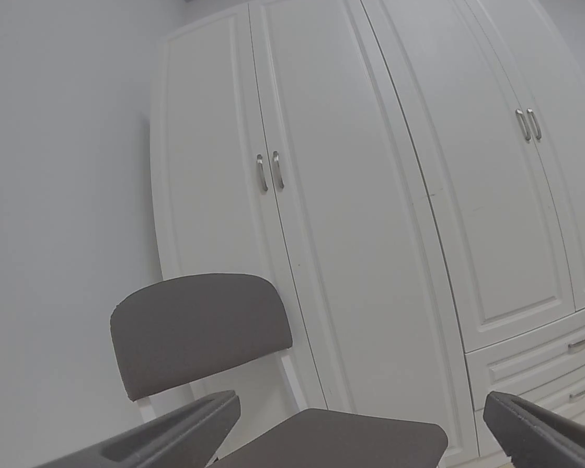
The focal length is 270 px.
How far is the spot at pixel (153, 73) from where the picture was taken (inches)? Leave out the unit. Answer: 37.1
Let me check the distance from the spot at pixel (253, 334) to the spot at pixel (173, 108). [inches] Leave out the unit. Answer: 30.7
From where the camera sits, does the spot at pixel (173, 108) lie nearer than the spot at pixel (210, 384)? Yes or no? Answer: No.
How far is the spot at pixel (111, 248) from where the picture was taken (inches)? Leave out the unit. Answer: 35.5
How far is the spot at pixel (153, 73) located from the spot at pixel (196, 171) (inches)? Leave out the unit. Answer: 19.8
